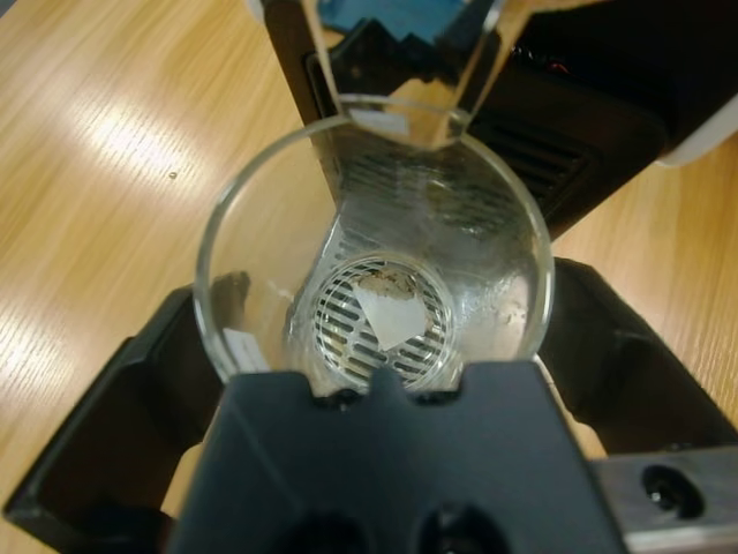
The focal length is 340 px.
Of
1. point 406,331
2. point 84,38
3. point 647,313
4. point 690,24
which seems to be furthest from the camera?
point 84,38

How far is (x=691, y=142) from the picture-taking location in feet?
0.208

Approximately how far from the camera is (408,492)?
4.3 cm

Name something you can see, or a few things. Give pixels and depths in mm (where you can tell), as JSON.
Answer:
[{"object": "round drip grate", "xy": [374, 313], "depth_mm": 147}, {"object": "glass", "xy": [369, 242]}]

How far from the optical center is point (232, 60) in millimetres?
218

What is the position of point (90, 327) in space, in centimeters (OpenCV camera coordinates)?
(-15.0, 1.5, 17.8)

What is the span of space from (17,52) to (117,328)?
9.11 inches

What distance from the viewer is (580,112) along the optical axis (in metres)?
0.063

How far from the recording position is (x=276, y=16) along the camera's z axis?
0.222 feet

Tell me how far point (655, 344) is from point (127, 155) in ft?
0.864

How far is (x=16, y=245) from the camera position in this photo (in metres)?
0.190

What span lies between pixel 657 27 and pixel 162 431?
4.71 inches

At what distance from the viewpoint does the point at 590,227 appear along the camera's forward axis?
187 mm

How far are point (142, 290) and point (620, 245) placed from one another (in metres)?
0.258

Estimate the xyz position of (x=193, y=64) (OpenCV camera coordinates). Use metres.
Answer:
(-0.118, -0.151, 0.218)

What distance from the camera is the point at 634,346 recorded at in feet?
0.238

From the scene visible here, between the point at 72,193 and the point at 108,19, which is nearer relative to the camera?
the point at 72,193

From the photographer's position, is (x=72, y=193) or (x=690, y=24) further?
(x=72, y=193)
